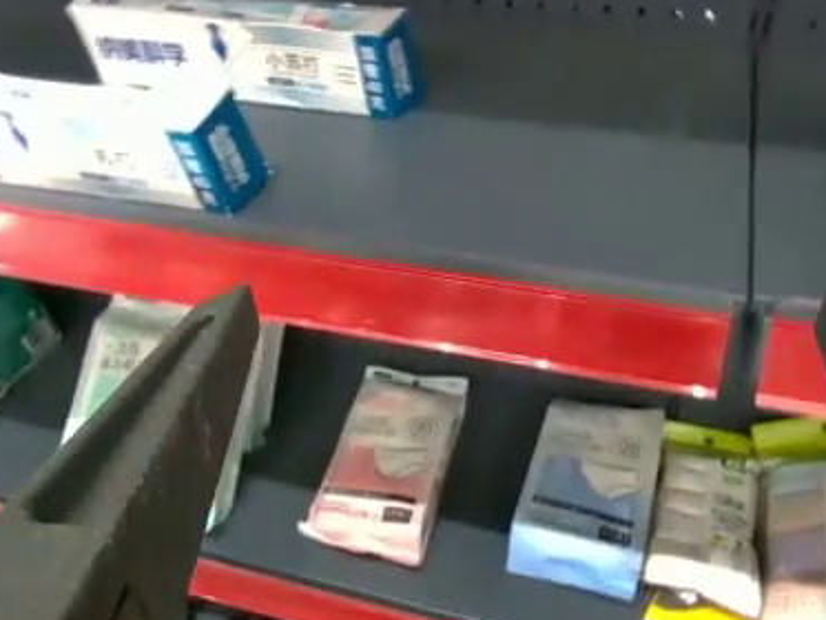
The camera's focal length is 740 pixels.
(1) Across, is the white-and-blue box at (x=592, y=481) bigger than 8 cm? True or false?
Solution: True.
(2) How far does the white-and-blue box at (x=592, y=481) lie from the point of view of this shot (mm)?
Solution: ~690 mm.
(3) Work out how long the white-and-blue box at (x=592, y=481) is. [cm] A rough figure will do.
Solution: ~18 cm.
